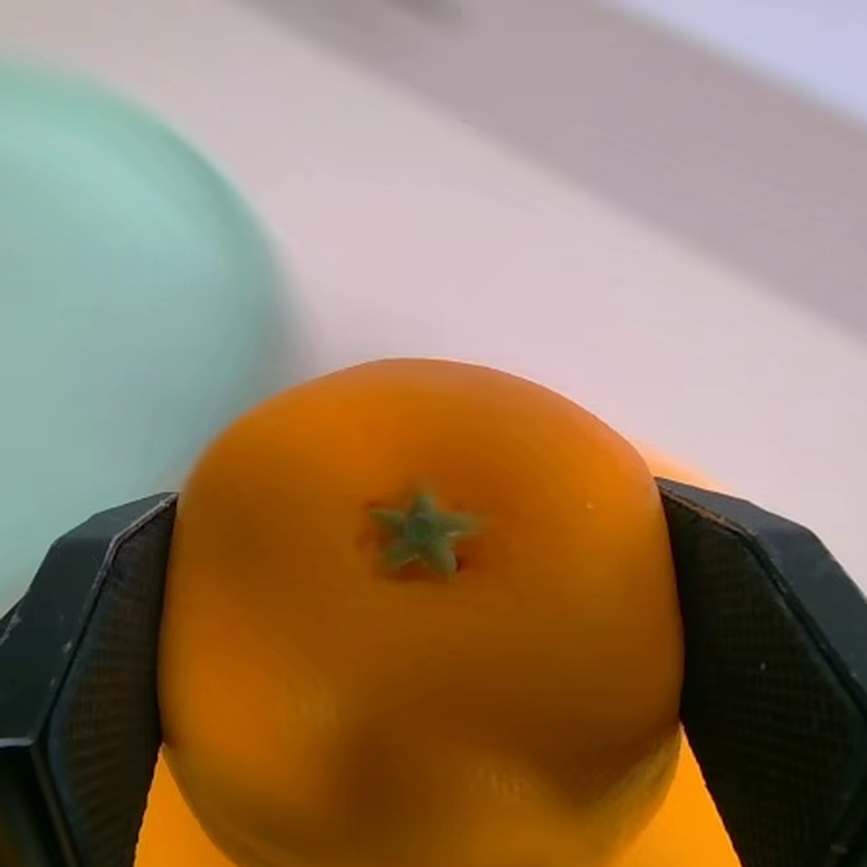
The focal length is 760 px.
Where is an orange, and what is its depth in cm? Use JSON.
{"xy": [421, 654], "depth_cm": 7.4}
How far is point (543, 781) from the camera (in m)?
0.07
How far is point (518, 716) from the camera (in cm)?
7.2
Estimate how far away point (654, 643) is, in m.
0.08
